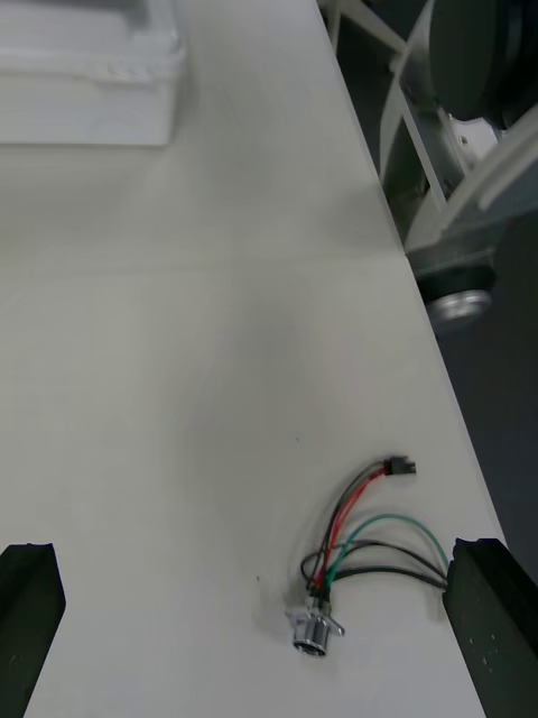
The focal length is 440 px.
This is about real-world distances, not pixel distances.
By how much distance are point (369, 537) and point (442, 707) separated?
0.127m

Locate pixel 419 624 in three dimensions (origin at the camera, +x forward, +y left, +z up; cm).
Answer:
(34.0, -12.1, -20.9)

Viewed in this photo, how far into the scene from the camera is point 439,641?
339 millimetres

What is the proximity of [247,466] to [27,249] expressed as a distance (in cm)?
25.6

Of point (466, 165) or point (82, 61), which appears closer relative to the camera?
point (82, 61)

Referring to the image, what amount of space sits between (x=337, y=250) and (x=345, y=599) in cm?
31.6

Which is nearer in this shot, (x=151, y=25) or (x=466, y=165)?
(x=151, y=25)

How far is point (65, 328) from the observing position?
35.1 cm

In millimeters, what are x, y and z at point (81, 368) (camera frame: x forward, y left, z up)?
(343, 144, -9)

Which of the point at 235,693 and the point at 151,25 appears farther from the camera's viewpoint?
the point at 151,25

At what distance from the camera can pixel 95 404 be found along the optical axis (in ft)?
1.105

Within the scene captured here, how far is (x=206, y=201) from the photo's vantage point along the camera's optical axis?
0.428 metres

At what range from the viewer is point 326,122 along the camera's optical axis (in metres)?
0.510

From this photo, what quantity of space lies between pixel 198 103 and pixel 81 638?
1.626 feet

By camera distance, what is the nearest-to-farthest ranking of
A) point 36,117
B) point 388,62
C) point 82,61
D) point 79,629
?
point 79,629
point 82,61
point 36,117
point 388,62

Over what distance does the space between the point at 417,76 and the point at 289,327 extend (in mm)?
273

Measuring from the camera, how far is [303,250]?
0.438 m

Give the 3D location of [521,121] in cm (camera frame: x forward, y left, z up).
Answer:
(30.7, -18.1, 16.7)

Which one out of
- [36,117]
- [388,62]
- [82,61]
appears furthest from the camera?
[388,62]

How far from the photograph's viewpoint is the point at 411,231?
0.464 m

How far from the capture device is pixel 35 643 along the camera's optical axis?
9.3 cm

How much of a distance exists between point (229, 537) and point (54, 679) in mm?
136

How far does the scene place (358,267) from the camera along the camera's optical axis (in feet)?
1.470
